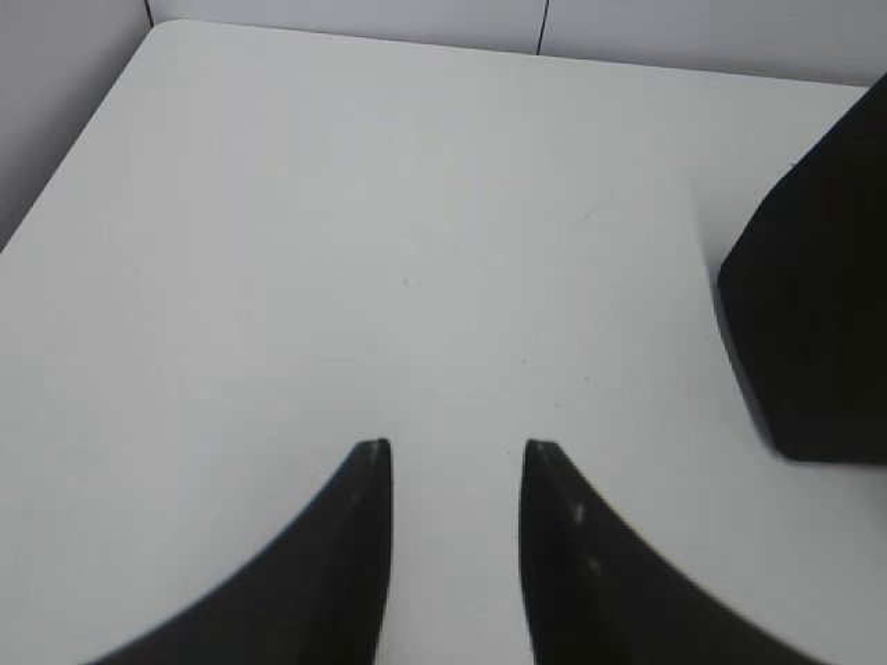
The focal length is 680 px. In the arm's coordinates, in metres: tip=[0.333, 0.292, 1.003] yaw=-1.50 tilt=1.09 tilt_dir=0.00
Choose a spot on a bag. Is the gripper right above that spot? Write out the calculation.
Bag: at (819, 319)
Going straight down, the gripper lands: below the picture
Offset right in the picture: about 0.210 m
Offset up in the picture: about 0.181 m
Picture right, in the arm's axes = (cos(yaw), sin(yaw)) = (cos(-1.50), sin(-1.50)) = (0.071, -0.997)
Picture up, in the arm's axes = (-sin(yaw), cos(yaw)) = (0.997, 0.071)
Move = offset right * picture right + offset up * picture up = 0.210 * (0.071, -0.997) + 0.181 * (0.997, 0.071) = (0.195, -0.197) m
New position = tip + move = (0.333, 0.292) + (0.195, -0.197) = (0.528, 0.095) m
Length of the move = sqrt(0.195^2 + (-0.197)^2) = 0.277 m
Lined up (within 0.02 m)? 0.277 >= 0.02, so no
